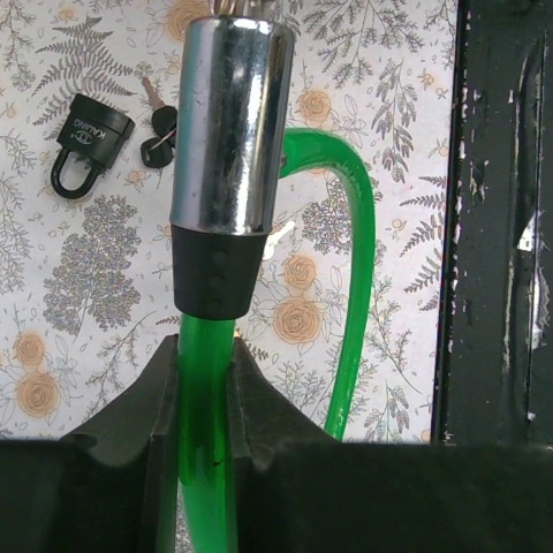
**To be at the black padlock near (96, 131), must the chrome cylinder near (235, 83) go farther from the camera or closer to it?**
farther

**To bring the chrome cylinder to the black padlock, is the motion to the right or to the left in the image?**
left

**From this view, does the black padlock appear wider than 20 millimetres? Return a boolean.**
true

